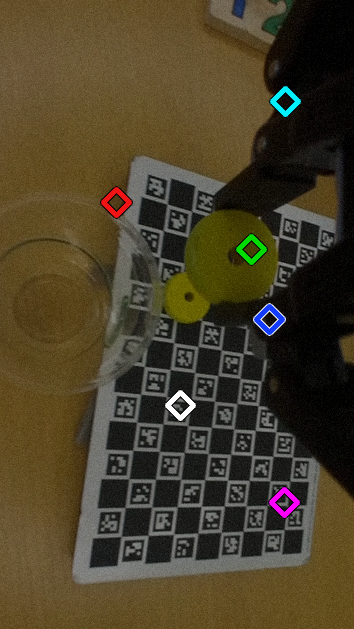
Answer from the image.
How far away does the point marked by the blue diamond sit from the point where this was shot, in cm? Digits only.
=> 12.2
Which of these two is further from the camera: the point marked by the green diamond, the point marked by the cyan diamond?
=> point marked by the green diamond
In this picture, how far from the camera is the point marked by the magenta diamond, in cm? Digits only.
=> 34.8
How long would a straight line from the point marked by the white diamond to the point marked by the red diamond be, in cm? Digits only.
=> 15.8
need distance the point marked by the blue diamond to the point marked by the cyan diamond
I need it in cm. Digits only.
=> 6.3
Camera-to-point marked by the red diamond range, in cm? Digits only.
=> 32.5
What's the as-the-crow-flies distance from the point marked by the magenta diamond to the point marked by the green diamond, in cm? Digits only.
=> 26.5
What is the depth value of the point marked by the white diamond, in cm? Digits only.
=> 31.6
